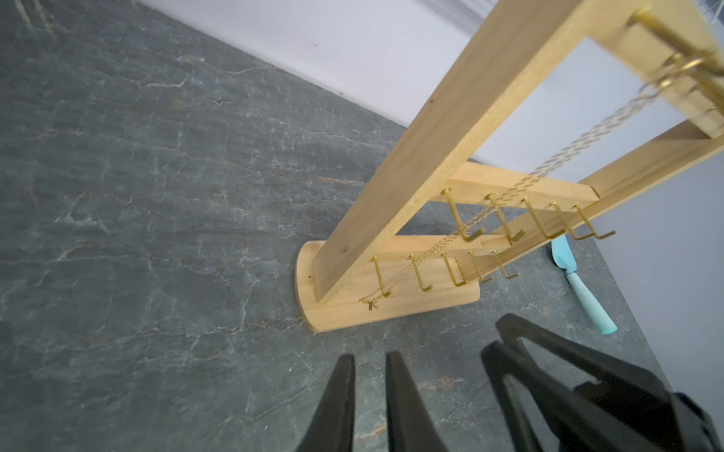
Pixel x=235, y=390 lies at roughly twenty centimetres from the camera.
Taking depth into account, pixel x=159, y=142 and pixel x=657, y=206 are ninety-seven centimetres apart.
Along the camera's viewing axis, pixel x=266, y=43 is forty-two centimetres out.
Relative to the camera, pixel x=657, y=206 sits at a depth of sixty centimetres.
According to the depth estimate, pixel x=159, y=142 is twenty-seven centimetres from the camera.
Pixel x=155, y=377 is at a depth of eighteen centimetres.
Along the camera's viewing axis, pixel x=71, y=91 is twenty-six centimetres out.
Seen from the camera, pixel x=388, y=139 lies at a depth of forty-five centimetres.
